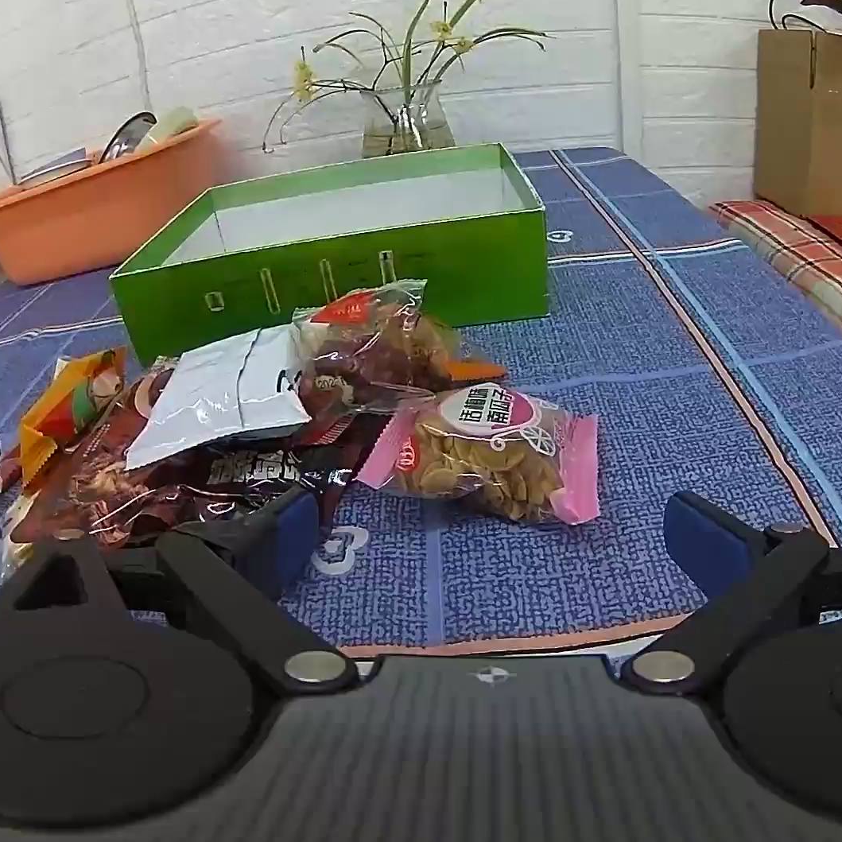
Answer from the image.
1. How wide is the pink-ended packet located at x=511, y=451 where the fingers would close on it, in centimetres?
5.0 cm wide.
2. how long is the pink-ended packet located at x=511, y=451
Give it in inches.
It comes to about 3.3 in.
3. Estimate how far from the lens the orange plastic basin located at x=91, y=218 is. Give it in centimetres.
The camera is 51.8 cm from the orange plastic basin located at x=91, y=218.
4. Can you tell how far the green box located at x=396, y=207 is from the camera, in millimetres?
526 mm.
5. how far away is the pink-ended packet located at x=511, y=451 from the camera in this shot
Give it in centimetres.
It's about 21.3 cm away.
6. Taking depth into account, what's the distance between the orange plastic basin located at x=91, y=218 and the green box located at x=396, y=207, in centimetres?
roughly 34.3 cm
